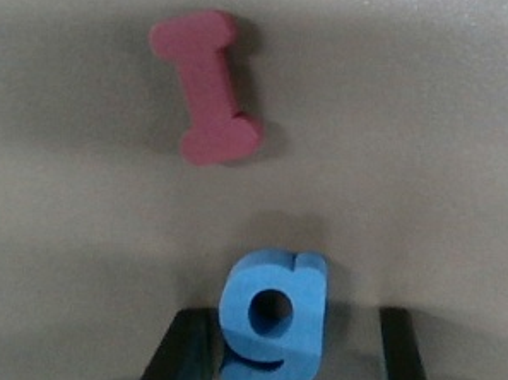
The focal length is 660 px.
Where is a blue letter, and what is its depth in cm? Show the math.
Location: (274, 291)
Endpoints: (221, 324), (324, 324)
Apparent size = 324 - 221 = 103 px
Physical size: about 2.3 cm
Distance = focal length * physical size / apparent size = 660 * 2.3 / 103 = 14.7 cm
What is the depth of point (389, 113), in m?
0.15
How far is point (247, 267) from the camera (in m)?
0.14
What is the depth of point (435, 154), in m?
0.15
